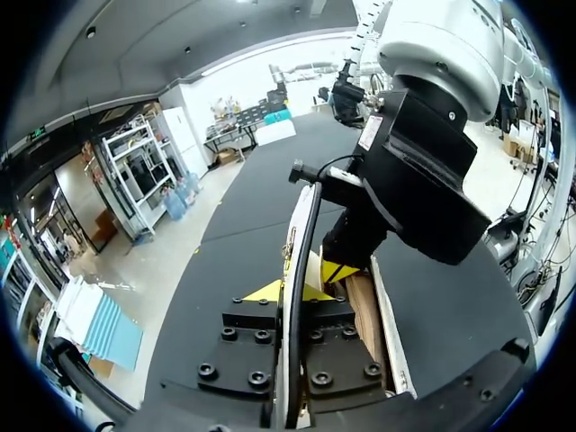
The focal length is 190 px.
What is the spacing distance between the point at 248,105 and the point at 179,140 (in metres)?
2.26

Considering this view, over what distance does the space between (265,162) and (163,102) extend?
5.75 meters

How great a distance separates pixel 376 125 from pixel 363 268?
0.14m

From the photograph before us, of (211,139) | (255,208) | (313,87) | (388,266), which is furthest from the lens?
(211,139)

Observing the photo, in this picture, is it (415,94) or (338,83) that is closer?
(415,94)

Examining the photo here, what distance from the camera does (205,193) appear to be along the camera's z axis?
3.61 metres

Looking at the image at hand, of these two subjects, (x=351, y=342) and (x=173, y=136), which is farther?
(x=173, y=136)

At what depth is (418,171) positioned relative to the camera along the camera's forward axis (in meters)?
0.07

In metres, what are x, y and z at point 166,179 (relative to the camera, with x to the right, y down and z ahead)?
(-2.644, -0.749, 3.485)

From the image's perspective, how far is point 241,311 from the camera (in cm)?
7.6

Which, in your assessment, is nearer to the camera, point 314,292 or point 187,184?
point 314,292

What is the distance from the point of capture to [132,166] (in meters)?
2.71

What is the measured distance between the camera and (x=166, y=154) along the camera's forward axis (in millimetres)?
3871

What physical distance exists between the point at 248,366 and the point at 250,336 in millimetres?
18

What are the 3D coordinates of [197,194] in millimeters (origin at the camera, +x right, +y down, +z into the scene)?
(-1929, -410, 3742)

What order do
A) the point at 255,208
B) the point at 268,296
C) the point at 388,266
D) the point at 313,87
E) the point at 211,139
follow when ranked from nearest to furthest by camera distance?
the point at 268,296 → the point at 388,266 → the point at 255,208 → the point at 313,87 → the point at 211,139

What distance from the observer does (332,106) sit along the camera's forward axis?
158.79 inches

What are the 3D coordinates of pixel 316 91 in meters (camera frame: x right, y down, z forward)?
(0.798, -3.440, 4.510)

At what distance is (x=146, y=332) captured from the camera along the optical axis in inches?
45.28

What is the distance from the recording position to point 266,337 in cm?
6.5

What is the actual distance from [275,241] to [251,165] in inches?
28.38

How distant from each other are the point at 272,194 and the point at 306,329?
0.59m

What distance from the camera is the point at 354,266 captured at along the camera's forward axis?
0.18 m
